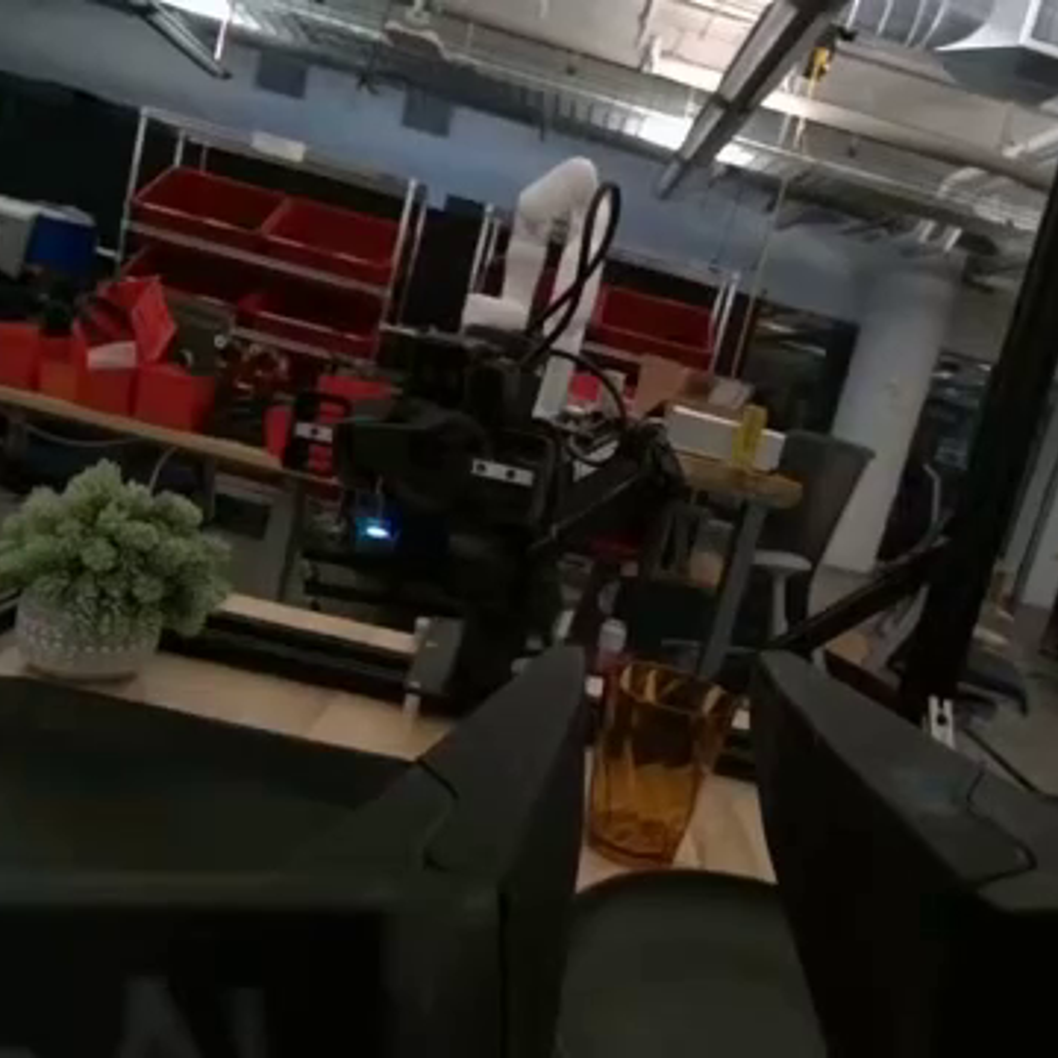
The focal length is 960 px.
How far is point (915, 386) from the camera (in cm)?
495.0
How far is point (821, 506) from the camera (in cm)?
254.4
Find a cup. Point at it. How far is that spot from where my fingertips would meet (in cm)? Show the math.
Where the fingertips would meet: at (686, 704), depth ~ 11.0 cm
Cup: at (665, 721), depth ~ 60.7 cm
Ahead = object depth - fingertip depth = 60.7 - 11.0 = 49.7 cm
Right of the fingertips ~ 3.3 cm
Down from the fingertips ~ 9.8 cm
Straight-line distance = sqrt(ahead**2 + right**2 + down**2) = sqrt(49.7**2 + 3.3**2 + 9.8**2) = 50.8 cm
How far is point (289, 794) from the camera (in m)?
0.581
